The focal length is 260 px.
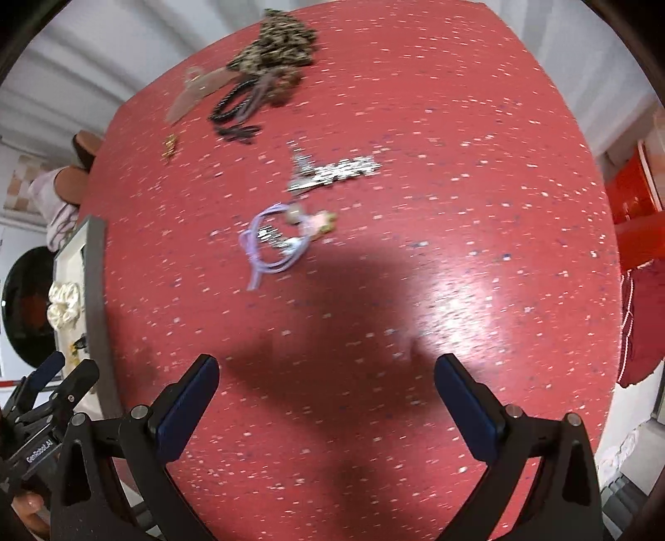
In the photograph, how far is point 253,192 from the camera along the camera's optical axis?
0.630 feet

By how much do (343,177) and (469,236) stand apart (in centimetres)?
9.3

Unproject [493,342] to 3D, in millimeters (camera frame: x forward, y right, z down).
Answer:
(137, 108, 37)

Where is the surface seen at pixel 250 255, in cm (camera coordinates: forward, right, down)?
(18.1, -5.4, -2.1)

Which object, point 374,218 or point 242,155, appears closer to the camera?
point 374,218

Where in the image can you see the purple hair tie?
(274, 241)

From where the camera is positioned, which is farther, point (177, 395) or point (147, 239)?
point (147, 239)

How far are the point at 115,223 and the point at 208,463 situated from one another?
1.045ft

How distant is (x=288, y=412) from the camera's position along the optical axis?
0.554ft

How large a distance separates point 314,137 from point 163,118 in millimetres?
261

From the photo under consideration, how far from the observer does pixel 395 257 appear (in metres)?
0.159

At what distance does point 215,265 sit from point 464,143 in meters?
0.218

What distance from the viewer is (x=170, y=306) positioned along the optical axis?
0.682 feet

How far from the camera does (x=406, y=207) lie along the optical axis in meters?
0.159

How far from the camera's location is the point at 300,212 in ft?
0.547

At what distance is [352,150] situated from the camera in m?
0.173

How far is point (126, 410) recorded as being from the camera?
8.92 inches

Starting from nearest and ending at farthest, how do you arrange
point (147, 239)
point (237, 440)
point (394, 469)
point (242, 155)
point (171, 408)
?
point (171, 408)
point (394, 469)
point (237, 440)
point (242, 155)
point (147, 239)
